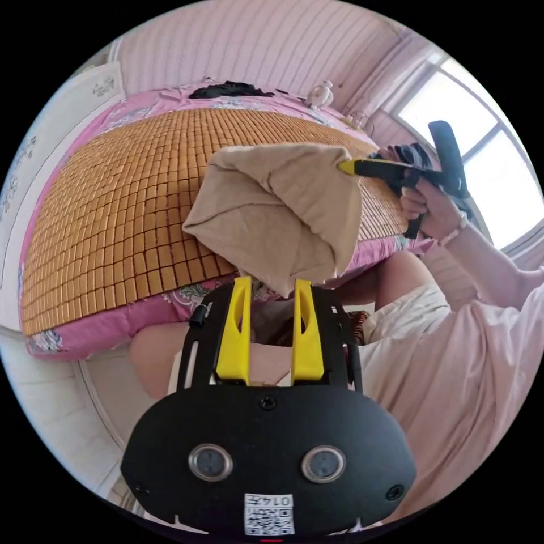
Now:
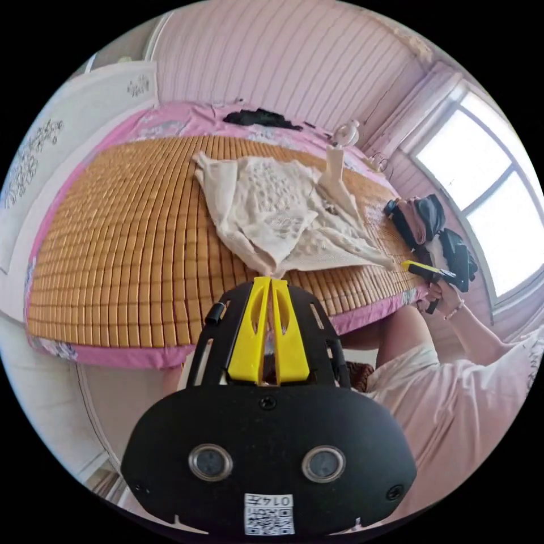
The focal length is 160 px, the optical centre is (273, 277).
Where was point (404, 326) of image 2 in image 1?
[401, 270]
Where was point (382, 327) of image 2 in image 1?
[377, 273]
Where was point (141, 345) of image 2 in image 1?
[107, 305]
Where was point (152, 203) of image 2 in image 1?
[118, 176]
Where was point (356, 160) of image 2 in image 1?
[333, 119]
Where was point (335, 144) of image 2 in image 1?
[309, 106]
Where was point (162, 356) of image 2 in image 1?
[127, 313]
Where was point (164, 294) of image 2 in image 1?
[127, 249]
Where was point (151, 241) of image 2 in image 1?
[117, 206]
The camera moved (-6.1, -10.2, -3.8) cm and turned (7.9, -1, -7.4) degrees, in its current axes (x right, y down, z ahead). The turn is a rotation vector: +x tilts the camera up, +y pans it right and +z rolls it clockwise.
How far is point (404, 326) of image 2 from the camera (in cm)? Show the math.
In image 1: (401, 270)
Lens distortion: too large to triangulate
Depth: about 51.4 cm
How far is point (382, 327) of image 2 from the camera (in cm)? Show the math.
In image 1: (377, 273)
Lens distortion: too large to triangulate
Depth: about 62.7 cm
